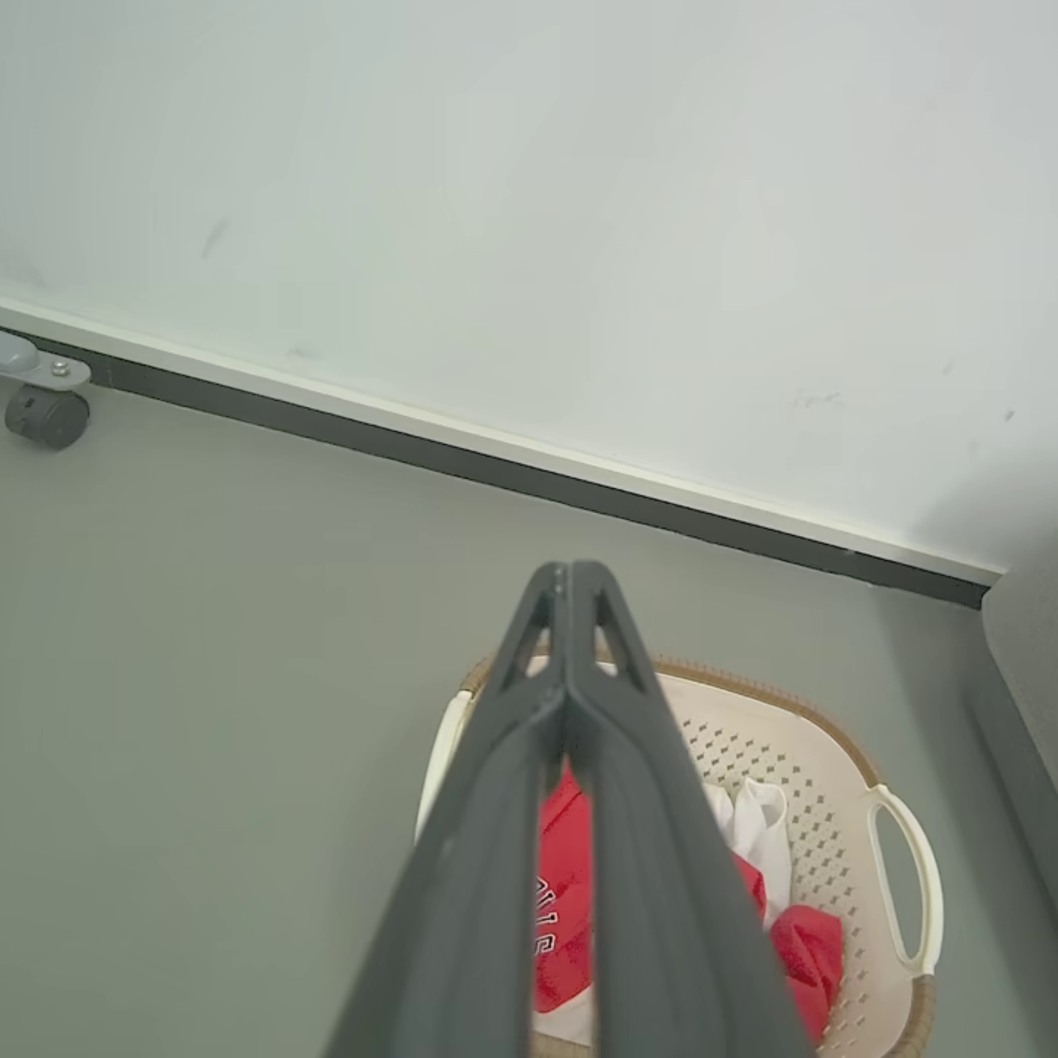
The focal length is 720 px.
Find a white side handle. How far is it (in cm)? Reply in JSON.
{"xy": [922, 960], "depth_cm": 40.1}
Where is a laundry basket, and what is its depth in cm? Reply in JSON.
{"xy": [758, 736], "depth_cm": 52.4}
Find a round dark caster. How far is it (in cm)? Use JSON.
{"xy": [47, 413], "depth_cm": 58.7}
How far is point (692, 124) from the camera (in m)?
0.528
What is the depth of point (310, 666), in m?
0.562
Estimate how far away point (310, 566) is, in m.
0.626
